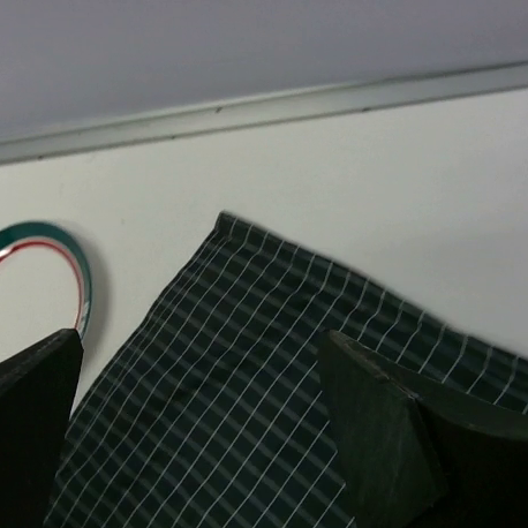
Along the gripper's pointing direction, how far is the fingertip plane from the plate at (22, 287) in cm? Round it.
23
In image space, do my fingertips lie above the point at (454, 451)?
yes
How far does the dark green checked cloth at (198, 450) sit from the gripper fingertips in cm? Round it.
25
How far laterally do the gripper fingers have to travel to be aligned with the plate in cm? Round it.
left by 19
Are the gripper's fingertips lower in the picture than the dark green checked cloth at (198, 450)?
no
